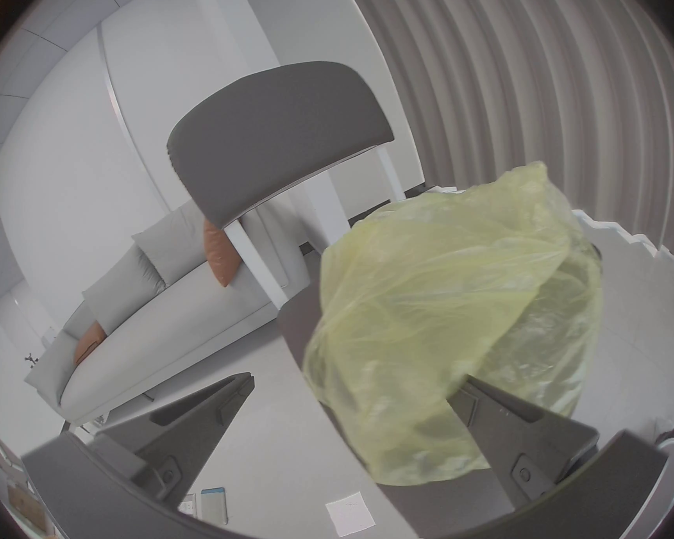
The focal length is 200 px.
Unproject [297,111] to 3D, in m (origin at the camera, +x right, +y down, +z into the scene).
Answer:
(-0.065, -0.259, 0.281)

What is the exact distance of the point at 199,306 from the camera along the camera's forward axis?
2.373 ft

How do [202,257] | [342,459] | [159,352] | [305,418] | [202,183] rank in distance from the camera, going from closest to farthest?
1. [202,183]
2. [342,459]
3. [305,418]
4. [159,352]
5. [202,257]

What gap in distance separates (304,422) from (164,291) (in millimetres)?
1126

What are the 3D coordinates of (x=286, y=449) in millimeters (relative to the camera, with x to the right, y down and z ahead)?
(-161, 565, 493)

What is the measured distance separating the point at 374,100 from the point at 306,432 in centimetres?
89.5

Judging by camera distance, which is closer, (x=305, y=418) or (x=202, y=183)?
(x=202, y=183)

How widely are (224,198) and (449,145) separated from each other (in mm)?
1717

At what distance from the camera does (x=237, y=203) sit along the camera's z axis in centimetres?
28.3

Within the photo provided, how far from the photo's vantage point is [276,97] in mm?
260

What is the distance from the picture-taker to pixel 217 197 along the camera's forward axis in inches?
10.58

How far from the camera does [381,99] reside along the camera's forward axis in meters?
1.37

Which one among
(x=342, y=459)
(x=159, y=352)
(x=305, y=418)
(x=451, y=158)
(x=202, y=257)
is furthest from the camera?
(x=451, y=158)

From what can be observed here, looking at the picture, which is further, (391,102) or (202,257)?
(391,102)

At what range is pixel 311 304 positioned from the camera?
327 millimetres

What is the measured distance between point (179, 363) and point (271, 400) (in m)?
0.53

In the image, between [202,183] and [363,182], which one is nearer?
[202,183]

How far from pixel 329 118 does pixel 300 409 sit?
31.84 inches

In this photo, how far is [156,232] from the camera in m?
0.95

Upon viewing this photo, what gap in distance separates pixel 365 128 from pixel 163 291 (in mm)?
1393

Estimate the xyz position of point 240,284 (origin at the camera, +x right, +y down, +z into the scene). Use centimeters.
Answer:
(-37.0, 5.5, 73.5)

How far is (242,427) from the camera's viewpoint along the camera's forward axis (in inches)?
23.61

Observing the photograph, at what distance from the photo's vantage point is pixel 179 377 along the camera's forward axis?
0.96 metres
